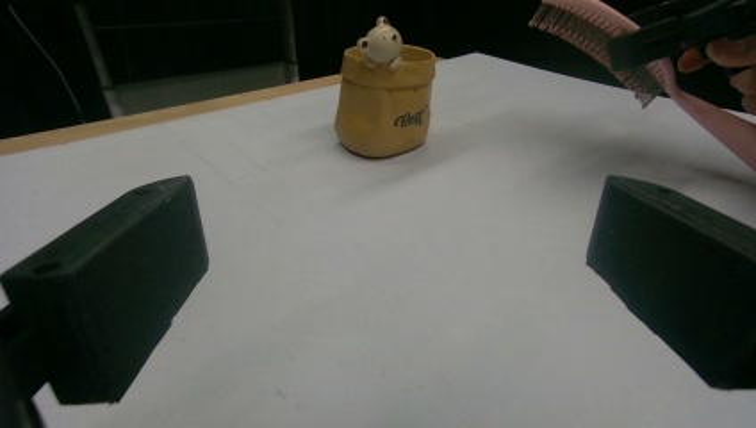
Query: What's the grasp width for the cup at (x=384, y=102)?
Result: 7.3 centimeters wide.
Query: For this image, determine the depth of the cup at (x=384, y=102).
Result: 30.1 centimeters or so.
